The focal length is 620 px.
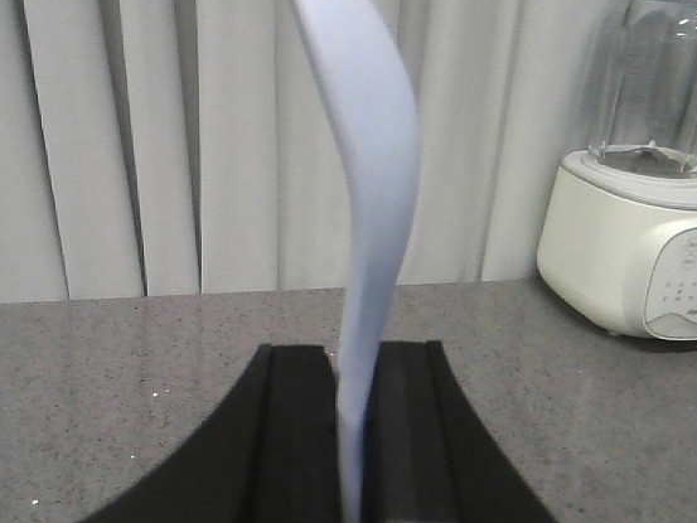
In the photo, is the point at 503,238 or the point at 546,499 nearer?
the point at 546,499

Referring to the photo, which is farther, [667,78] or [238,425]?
[667,78]

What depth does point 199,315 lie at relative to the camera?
697 mm

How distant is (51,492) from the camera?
18.47 inches

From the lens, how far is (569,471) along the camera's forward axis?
0.523 m

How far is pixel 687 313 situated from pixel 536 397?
0.654 ft

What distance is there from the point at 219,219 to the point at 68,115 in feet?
0.612

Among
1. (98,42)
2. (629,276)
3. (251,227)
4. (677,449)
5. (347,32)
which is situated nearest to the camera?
(347,32)

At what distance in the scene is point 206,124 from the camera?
0.653 m

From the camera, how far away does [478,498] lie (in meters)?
0.077

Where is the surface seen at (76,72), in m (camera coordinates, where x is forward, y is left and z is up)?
(0.602, 0.265, 0.184)

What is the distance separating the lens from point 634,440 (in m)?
0.562

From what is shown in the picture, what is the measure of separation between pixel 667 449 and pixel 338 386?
0.550 meters

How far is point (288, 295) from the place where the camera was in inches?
29.71

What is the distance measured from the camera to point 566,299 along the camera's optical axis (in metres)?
0.739

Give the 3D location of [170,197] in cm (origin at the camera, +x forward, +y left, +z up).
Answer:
(68.1, 19.5, 7.0)

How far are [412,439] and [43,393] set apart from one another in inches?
22.05

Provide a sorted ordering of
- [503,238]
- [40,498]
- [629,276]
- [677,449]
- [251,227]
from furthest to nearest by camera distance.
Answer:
1. [503,238]
2. [251,227]
3. [629,276]
4. [677,449]
5. [40,498]

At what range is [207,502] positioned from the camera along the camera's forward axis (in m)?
0.071

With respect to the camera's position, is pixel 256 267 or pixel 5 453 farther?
pixel 256 267

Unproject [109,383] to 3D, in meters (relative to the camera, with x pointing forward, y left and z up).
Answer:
(0.583, 0.220, -0.112)

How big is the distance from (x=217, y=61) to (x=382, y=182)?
593mm

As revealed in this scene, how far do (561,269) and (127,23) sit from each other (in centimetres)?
53.8
